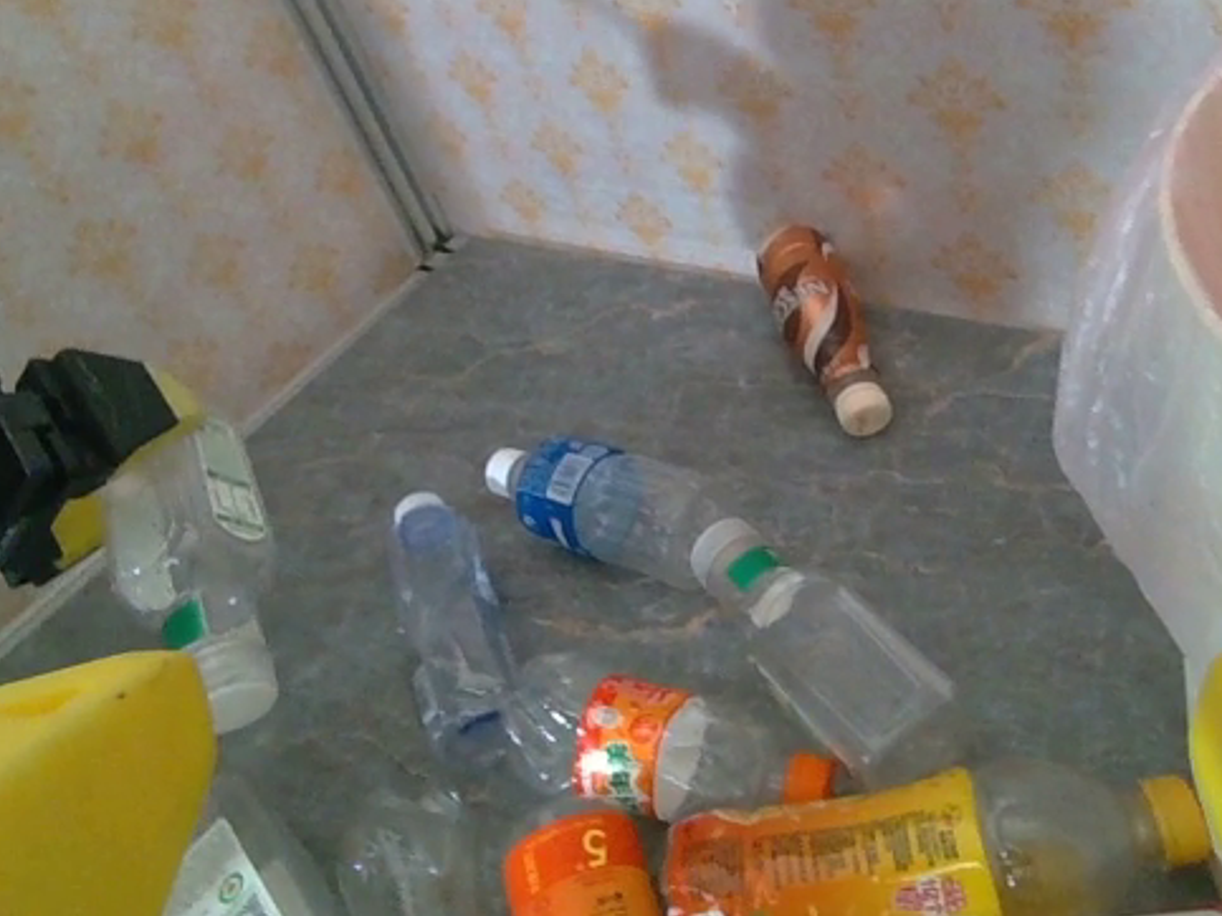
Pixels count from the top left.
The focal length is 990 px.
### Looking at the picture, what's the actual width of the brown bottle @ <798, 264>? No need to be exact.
The brown bottle @ <798, 264>: about 2 in.

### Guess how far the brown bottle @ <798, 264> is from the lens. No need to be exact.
It's roughly 26 in from the lens.

